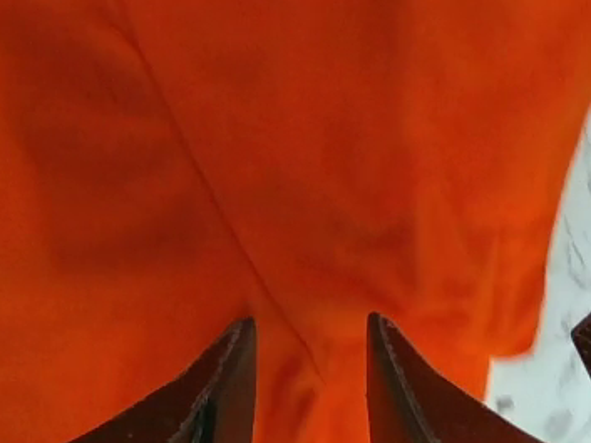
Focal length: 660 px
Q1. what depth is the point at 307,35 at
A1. Around 14.4 cm.

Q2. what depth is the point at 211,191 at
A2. Around 14.8 cm.

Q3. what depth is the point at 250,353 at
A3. Around 13.1 cm.

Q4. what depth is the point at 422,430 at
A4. Around 8.2 cm.

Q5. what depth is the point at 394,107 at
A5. Around 15.5 cm.

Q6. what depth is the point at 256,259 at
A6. Around 15.4 cm.

